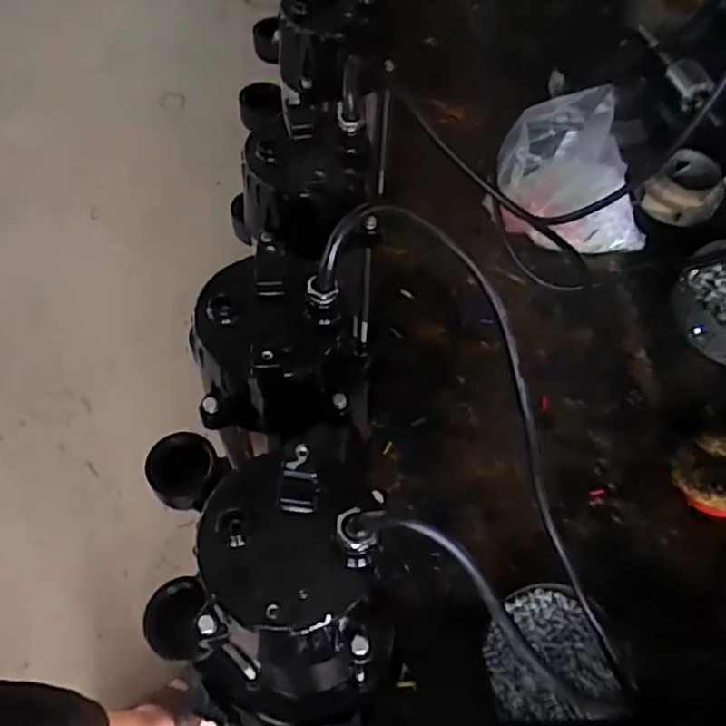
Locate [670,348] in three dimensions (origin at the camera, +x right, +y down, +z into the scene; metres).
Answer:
(0.307, -0.015, 0.654)

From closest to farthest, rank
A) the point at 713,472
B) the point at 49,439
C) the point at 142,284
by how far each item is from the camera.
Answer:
the point at 713,472, the point at 49,439, the point at 142,284

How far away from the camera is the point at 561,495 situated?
569mm

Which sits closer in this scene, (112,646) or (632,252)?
(632,252)

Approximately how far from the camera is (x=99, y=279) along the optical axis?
1884mm

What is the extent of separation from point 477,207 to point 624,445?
307 mm

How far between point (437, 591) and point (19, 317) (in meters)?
1.681

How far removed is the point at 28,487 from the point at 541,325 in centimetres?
122.0

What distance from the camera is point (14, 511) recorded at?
4.704ft

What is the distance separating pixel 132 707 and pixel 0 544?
569mm

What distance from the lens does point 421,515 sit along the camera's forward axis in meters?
0.544

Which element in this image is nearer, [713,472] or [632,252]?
[713,472]

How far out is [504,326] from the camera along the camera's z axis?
409 mm

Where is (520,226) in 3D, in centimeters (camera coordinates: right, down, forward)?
(16.4, -14.2, 68.1)

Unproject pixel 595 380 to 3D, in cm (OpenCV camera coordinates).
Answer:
(22.4, 1.7, 63.0)

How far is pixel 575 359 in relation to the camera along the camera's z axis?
0.646 meters

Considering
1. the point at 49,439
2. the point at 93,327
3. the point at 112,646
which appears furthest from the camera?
the point at 93,327

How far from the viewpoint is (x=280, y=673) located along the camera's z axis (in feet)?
1.445

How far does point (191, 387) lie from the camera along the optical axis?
4.889 ft

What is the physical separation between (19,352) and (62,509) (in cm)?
59.5

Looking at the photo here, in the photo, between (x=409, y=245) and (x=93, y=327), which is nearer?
(x=409, y=245)

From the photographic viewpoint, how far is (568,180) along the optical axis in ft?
2.157

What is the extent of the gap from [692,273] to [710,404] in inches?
6.01
